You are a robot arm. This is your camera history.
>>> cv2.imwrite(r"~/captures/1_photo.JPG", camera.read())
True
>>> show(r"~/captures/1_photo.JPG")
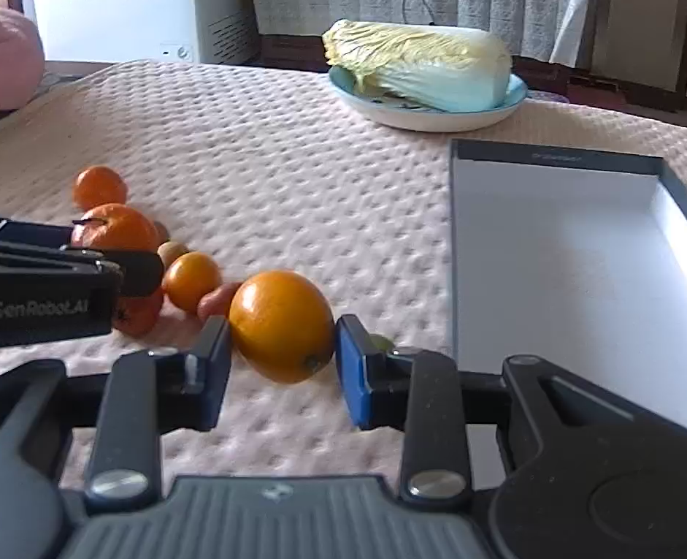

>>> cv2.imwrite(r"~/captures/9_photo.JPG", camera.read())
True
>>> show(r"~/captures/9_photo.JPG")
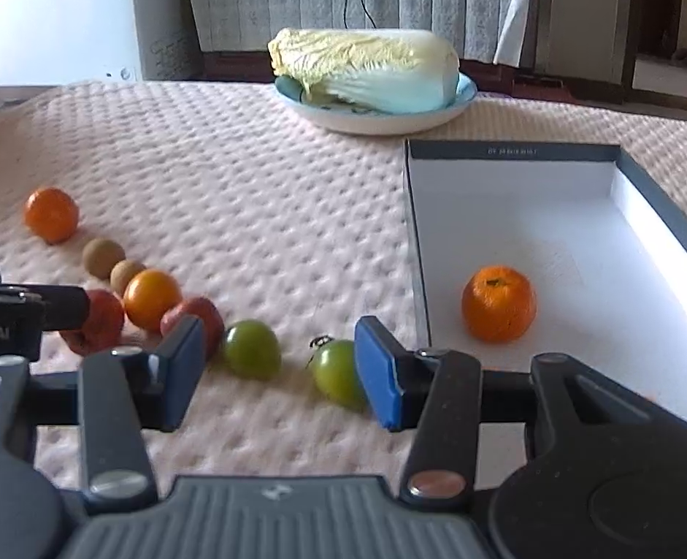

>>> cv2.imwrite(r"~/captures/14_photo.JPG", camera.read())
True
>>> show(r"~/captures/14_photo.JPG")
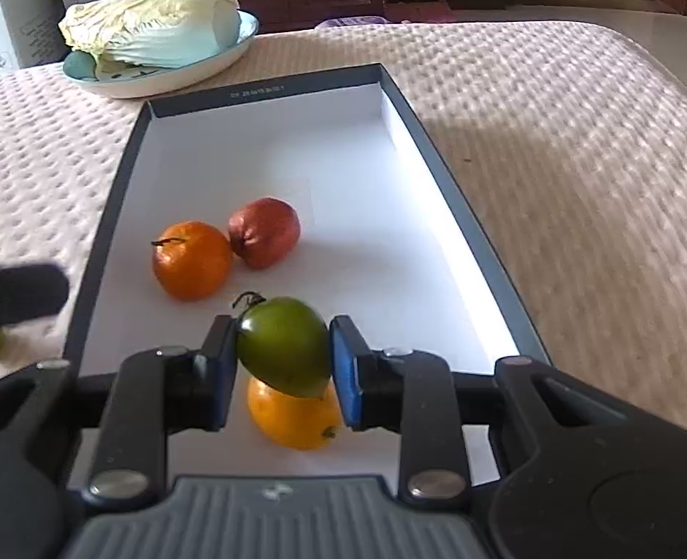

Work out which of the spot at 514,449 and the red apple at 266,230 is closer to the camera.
The spot at 514,449.
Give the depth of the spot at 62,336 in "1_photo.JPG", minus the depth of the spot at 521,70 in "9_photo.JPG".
-181.8 centimeters.
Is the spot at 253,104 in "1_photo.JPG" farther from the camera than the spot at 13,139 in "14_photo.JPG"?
Yep.
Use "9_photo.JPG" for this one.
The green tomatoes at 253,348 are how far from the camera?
24.3 centimeters.
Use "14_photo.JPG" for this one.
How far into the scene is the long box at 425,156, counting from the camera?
28.8 centimeters.
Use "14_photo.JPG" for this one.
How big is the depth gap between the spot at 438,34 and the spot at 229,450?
31.5 centimeters.
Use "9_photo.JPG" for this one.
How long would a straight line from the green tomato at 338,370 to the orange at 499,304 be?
8.2 centimeters.
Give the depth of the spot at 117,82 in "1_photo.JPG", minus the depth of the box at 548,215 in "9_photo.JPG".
23.1 centimeters.
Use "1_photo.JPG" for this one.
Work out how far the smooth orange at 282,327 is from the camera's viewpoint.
14.0 centimeters.
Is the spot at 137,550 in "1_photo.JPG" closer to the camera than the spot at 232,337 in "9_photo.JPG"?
Yep.
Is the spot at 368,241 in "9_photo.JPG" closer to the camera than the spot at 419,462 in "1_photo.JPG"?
Nope.
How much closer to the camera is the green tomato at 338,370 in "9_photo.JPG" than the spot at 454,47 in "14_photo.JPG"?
25.9 centimeters.
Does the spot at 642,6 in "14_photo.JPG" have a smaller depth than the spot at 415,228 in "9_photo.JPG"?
Nope.
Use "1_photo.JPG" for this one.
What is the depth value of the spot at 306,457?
22.1 centimeters.
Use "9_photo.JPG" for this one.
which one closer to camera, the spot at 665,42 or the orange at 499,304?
The orange at 499,304.
